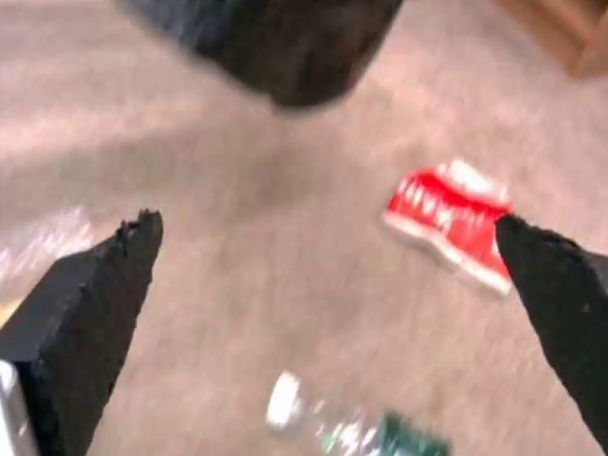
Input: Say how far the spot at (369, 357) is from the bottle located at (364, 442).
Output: 9.5 centimetres
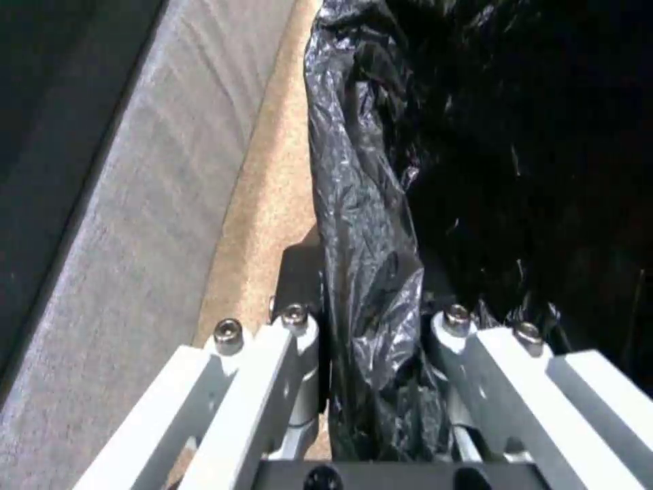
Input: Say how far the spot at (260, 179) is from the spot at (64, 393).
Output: 29.0 centimetres
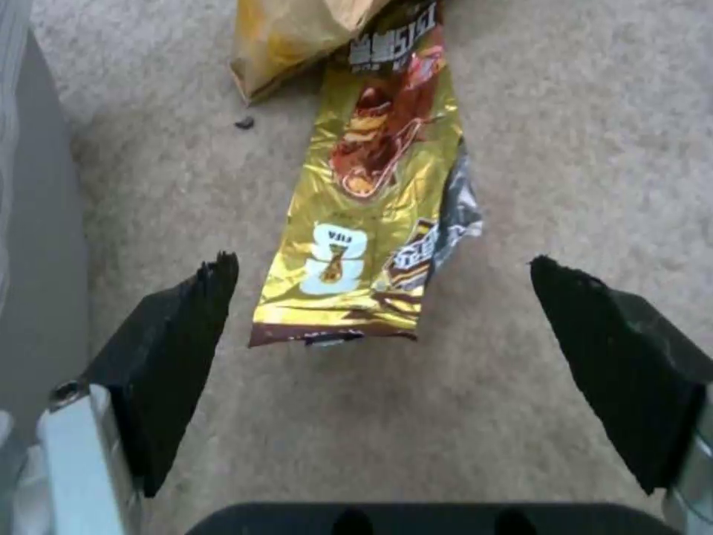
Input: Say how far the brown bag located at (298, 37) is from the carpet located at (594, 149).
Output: 15.9 centimetres
